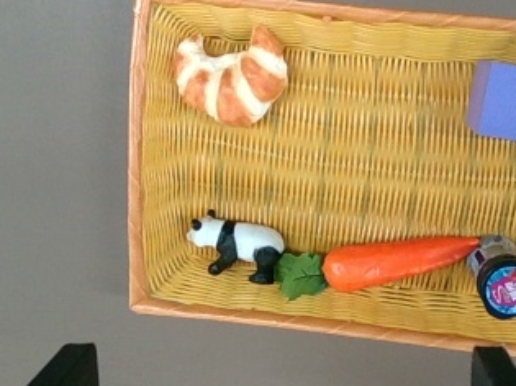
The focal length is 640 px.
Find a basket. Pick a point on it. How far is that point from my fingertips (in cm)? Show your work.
Where the fingertips would meet: at (284, 384), depth ≈ 16.4 cm
Basket: at (364, 154), depth ≈ 59.3 cm
Ahead = object depth − fingertip depth = 59.3 − 16.4 = 42.9 cm
Right of the fingertips ≈ 4.7 cm
Down from the fingertips ≈ -5.3 cm
Distance = √(ahead² + right² + down²) = √(42.9² + 4.7² + (-5.3)²) = 43.5 cm
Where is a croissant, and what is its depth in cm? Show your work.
Pixel: (233, 87)
Opposite edges: (179, 88), (285, 69)
Apparent size = √((285 − 179)² + (88 − 69)²) = 108 px
True size ≈ 9.5 cm
Distance = focal length × true size ÷ apparent size = 640 × 9.5 ÷ 108 = 56.3 cm
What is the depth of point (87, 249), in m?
0.627
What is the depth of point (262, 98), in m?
0.553
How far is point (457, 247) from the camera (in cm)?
57.5
